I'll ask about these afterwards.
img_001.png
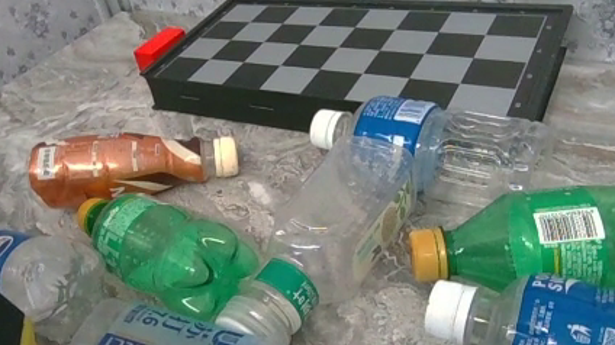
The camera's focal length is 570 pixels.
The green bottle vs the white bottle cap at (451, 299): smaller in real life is the white bottle cap.
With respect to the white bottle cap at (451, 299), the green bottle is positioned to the left in the frame.
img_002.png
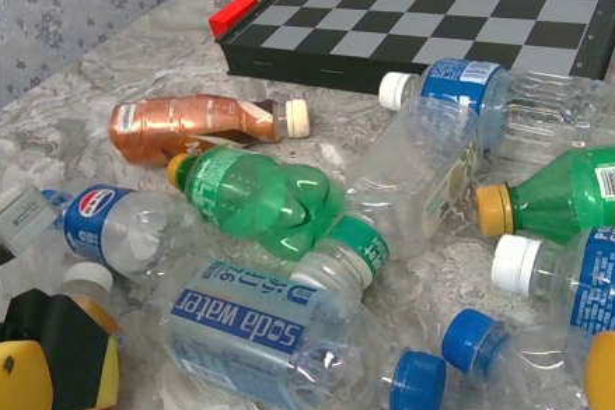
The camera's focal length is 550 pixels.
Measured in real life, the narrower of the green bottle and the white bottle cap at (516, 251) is the white bottle cap.
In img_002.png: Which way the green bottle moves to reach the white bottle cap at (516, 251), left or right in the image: right.
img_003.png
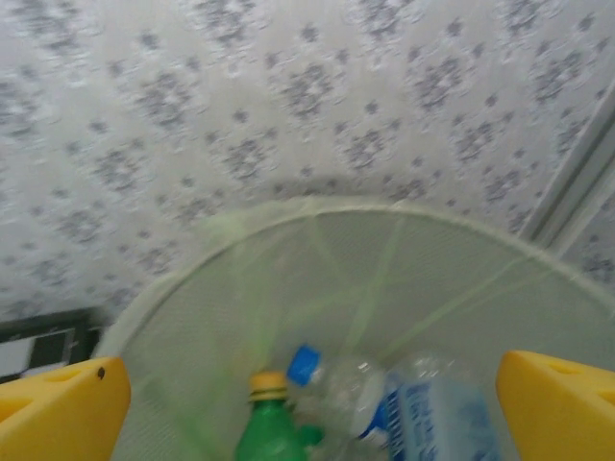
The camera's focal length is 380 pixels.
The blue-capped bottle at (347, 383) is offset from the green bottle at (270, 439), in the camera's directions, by 5.8 centimeters to the right, 2.8 centimeters up and 3.1 centimeters forward.
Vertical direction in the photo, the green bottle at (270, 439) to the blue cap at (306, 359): up.
